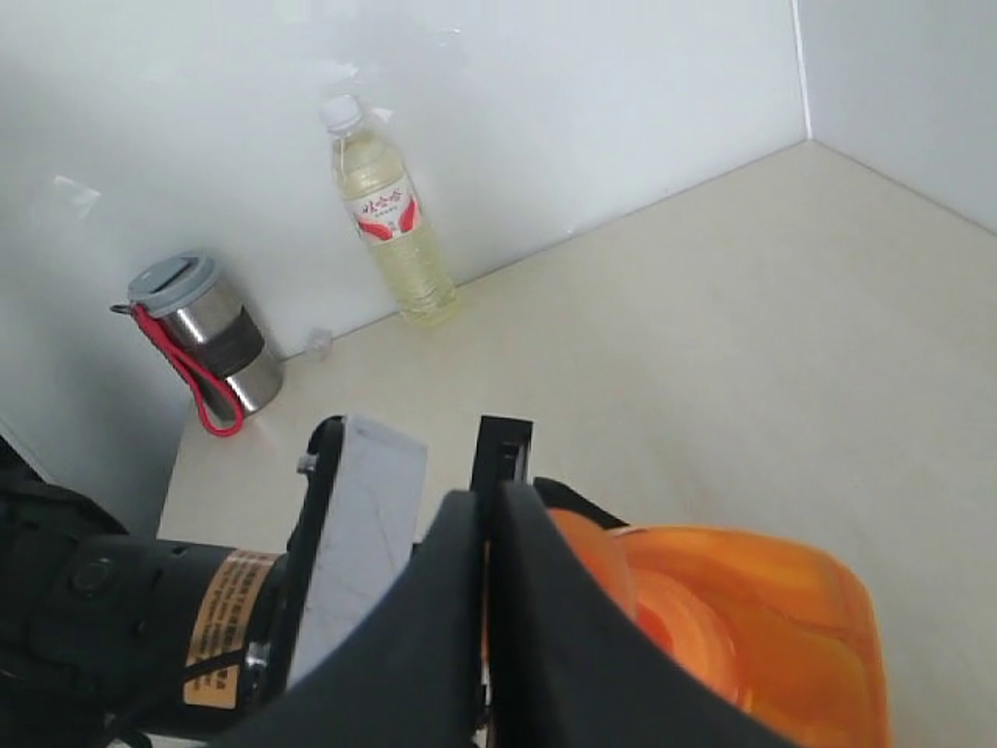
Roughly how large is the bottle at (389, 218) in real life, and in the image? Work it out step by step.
True size ≈ 23.2 cm
Opposite edges: (336, 97), (436, 324)
Size in pixels = √((436 - 336)² + (324 - 97)²) = 248 px
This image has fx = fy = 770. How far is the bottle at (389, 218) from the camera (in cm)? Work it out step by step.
Distance = focal length · true size / size in pixels = 770 · 23.2 / 248 = 72.0 cm
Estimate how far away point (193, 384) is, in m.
0.709
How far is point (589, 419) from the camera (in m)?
0.576
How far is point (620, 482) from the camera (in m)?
0.514
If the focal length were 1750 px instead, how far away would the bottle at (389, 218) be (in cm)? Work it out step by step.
Distance = focal length · true size / size in pixels = 1750 · 23.2 / 248 = 163.7 cm
